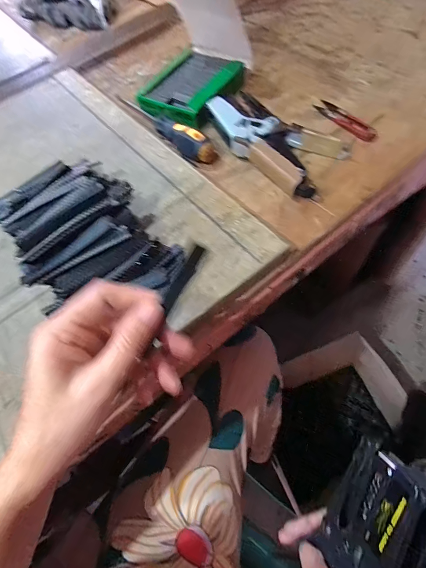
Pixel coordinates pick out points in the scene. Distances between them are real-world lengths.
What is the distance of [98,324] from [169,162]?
0.260m

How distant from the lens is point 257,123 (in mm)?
398

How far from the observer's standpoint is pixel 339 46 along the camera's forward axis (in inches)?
19.91

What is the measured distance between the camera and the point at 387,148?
38.8cm

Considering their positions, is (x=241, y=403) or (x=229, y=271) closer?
(x=229, y=271)

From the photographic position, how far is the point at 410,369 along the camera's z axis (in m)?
0.948

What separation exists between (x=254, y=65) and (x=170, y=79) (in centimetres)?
14.1

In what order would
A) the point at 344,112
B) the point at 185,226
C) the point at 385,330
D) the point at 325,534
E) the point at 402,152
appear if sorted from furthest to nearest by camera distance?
the point at 385,330 → the point at 344,112 → the point at 402,152 → the point at 185,226 → the point at 325,534

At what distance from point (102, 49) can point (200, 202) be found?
471 millimetres

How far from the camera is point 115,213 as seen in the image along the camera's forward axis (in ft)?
0.986

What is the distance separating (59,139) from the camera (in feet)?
1.463

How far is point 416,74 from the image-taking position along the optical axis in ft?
1.483

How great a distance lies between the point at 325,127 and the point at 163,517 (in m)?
0.506

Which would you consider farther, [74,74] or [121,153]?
[74,74]

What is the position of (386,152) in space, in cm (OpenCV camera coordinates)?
(20.9, -15.8, 38.6)

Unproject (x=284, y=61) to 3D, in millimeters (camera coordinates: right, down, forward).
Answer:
(113, -349, 505)

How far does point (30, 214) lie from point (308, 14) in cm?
59.0

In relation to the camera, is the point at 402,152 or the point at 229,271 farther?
the point at 402,152

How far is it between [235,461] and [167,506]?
0.093 metres

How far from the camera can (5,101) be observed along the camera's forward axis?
51.3cm

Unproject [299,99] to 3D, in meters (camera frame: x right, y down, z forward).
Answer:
(0.123, -0.261, 0.453)

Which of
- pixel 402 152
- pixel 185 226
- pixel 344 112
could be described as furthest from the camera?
pixel 344 112

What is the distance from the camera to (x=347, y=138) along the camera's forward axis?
15.88 inches
